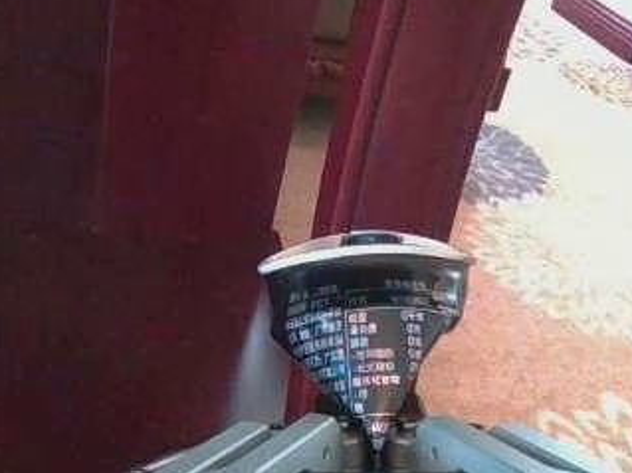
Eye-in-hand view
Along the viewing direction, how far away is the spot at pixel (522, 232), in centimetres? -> 108.1
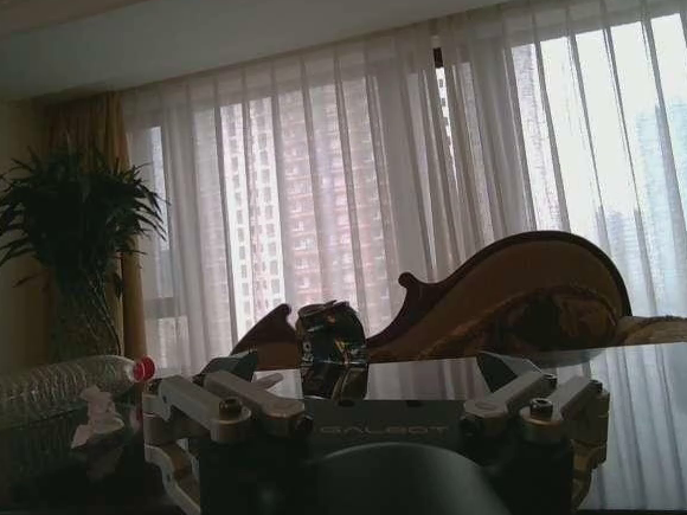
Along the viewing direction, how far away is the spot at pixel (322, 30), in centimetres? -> 235.7
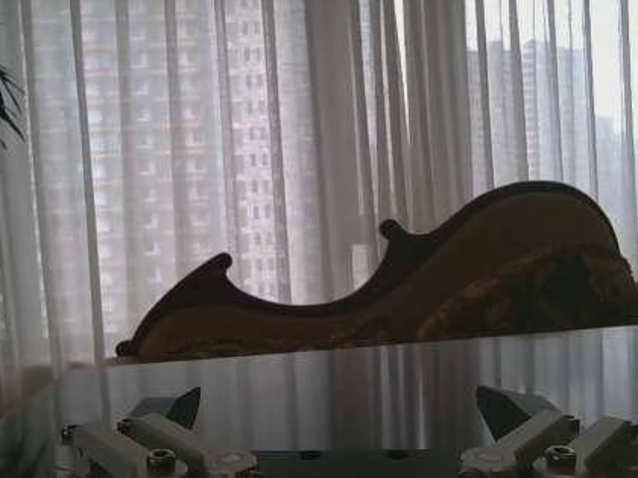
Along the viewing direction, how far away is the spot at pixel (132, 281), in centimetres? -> 239.7
